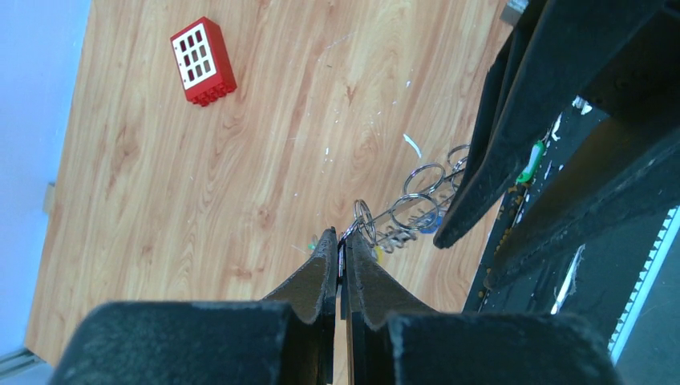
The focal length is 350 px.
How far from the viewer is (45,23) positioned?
537 millimetres

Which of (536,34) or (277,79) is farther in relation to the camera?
(277,79)

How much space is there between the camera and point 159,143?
528 mm

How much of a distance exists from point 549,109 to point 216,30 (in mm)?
497

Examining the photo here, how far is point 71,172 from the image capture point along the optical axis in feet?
1.960

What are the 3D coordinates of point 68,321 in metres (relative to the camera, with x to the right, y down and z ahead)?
(-0.492, 0.222, 0.607)

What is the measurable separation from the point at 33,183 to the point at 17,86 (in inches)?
6.46

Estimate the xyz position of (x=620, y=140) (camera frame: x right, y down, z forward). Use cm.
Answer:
(8.2, -1.7, 10.3)

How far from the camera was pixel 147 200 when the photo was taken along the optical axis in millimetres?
539

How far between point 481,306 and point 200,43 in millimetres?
478

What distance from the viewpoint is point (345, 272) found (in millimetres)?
100

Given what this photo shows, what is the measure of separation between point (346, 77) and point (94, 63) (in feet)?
1.489

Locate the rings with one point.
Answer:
(421, 200)

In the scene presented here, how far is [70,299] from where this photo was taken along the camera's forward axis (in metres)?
0.605

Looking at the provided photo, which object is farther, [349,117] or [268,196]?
[268,196]

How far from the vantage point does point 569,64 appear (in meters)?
0.078

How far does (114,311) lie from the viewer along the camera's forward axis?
0.035 meters

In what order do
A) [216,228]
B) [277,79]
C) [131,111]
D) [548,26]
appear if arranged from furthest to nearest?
[131,111] > [216,228] > [277,79] > [548,26]
